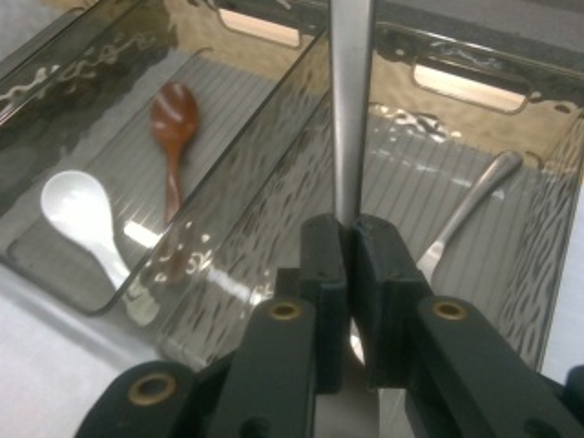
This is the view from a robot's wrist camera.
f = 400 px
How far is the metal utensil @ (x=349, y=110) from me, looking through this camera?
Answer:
About 8.1 cm.
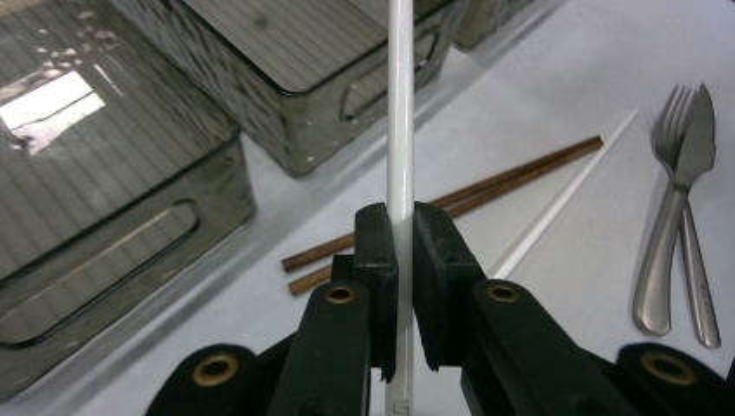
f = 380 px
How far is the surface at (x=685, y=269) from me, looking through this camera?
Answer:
About 24.4 cm.
